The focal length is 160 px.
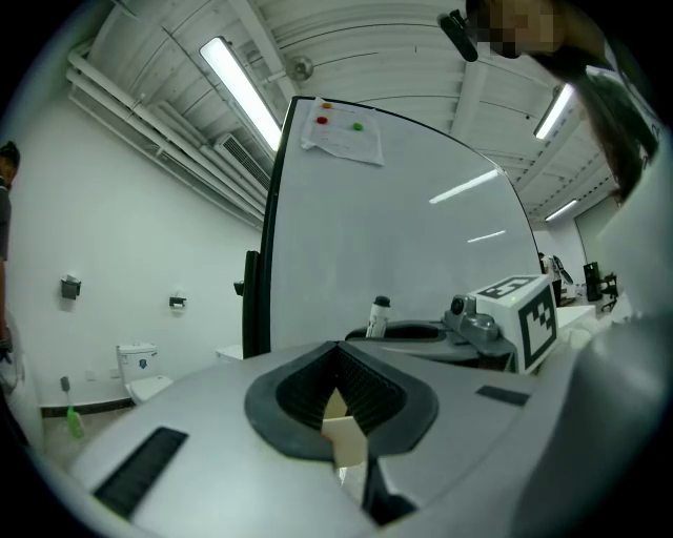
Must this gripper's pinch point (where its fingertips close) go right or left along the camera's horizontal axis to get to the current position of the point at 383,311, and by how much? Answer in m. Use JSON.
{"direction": "right", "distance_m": 0.032}

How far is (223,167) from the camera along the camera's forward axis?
1544 mm

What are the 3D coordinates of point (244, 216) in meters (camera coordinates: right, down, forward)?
(-1.713, -0.949, 2.639)

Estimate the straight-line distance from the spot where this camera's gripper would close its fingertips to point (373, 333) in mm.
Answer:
31

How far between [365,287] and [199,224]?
101.39 inches

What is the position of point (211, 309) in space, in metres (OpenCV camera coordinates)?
(-1.765, 0.591, 1.872)

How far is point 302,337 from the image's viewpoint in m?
0.22

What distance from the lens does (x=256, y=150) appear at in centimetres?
168.0

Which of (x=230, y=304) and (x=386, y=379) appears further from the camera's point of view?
(x=230, y=304)

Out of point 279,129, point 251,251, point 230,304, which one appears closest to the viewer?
point 251,251

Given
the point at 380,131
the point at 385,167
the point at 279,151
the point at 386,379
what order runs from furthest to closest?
1. the point at 380,131
2. the point at 385,167
3. the point at 279,151
4. the point at 386,379

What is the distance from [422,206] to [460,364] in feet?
1.11

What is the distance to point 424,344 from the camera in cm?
10.7

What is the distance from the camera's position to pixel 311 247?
25.8 centimetres

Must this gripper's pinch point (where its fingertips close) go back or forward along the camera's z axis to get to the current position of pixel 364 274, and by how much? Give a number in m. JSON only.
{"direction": "forward", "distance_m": 0.155}

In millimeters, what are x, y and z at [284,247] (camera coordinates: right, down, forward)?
(-85, -33, 249)

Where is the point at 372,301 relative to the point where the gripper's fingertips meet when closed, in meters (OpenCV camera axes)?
(0.052, 0.002, 0.148)

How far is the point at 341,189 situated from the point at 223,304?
2603 millimetres

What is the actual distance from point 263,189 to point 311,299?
8.619 ft

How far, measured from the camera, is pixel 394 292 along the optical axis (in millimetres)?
269

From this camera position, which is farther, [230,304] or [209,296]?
[230,304]

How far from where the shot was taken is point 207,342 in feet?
5.53

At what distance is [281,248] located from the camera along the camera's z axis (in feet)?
0.81

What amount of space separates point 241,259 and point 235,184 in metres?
1.30

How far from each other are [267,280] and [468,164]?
2.594 ft

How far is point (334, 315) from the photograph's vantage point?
24.1 centimetres

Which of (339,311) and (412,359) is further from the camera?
(339,311)
